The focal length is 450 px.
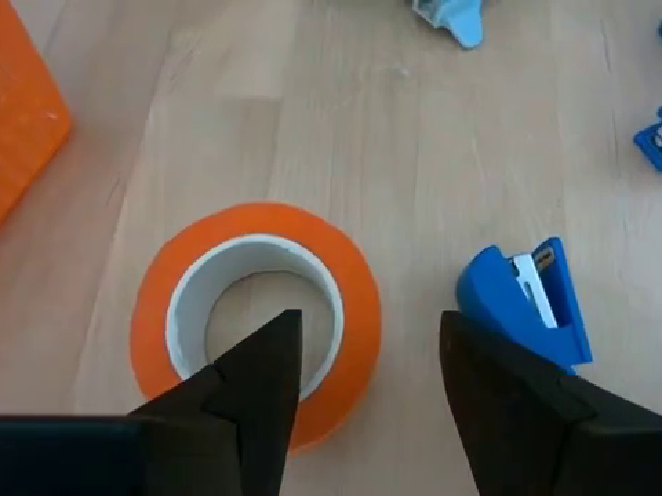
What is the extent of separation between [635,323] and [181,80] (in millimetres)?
159

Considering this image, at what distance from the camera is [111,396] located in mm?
121

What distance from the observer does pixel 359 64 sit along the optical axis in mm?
153

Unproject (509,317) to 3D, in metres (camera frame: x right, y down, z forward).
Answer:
(0.043, 0.017, 0.107)

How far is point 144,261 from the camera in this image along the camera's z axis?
133 millimetres

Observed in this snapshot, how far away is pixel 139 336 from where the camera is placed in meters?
0.110

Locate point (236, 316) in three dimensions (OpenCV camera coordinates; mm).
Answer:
(-27, 19, 127)

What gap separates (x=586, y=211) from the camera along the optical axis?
0.433 feet

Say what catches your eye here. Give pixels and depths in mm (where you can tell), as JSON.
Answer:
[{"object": "small blue stapler", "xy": [527, 298], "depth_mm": 108}, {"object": "orange tape roll", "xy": [255, 320]}]

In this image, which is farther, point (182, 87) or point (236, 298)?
point (182, 87)

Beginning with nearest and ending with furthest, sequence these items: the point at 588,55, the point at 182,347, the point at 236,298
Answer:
1. the point at 182,347
2. the point at 236,298
3. the point at 588,55

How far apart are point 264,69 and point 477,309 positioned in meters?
0.106

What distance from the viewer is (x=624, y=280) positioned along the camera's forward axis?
125 mm

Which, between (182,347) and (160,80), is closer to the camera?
(182,347)

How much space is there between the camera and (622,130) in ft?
0.460

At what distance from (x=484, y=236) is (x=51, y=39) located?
0.168 m

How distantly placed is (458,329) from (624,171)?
0.086 metres

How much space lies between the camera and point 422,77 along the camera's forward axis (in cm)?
15.0
